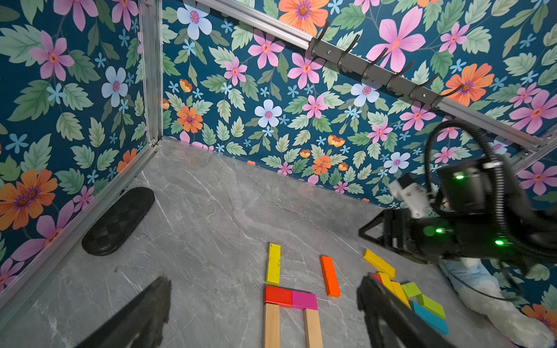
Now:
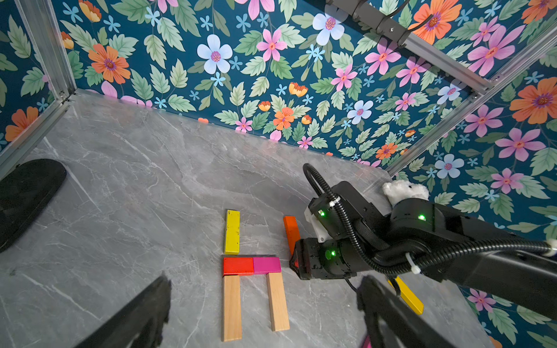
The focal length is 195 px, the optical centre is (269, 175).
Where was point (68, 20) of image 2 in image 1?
[169, 91]
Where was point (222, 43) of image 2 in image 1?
[274, 105]
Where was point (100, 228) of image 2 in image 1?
[172, 245]
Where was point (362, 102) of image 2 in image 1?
[399, 154]
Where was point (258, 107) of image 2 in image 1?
[299, 154]
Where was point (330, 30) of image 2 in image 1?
[367, 95]
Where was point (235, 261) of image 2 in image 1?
[275, 291]
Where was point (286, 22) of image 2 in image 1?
[328, 90]
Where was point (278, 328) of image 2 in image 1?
out of view
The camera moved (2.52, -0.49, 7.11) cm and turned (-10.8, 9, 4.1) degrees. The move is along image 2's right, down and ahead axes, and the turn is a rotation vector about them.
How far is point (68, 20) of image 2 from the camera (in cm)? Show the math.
Match in image 1: (169, 91)
Lens distortion: small, but non-square pixels can throw off triangulation
Depth by eye ~ 42.2 cm
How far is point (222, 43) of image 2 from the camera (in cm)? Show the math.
Match in image 1: (274, 105)
Lens distortion: small, but non-square pixels can throw off triangulation
Depth by eye ~ 48.4 cm
